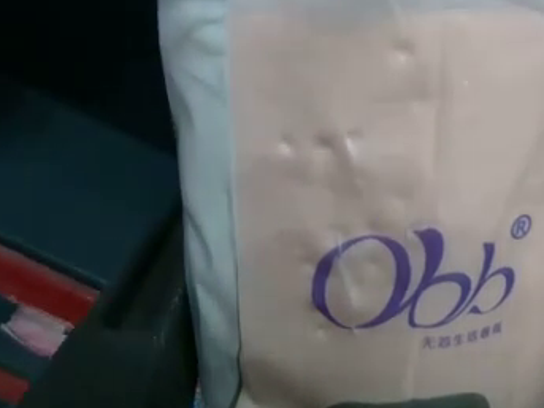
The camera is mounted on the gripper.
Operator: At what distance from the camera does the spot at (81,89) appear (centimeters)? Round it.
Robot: Around 47 cm.
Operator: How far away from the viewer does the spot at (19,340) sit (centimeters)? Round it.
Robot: Looks like 74 cm.
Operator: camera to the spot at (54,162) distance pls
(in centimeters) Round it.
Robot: The camera is 44 cm from the spot at (54,162).
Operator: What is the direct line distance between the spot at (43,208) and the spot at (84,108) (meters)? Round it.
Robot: Just about 0.10 m.
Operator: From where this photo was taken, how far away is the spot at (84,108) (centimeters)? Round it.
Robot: Close to 48 cm.
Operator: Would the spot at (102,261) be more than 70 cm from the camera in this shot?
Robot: Nope.
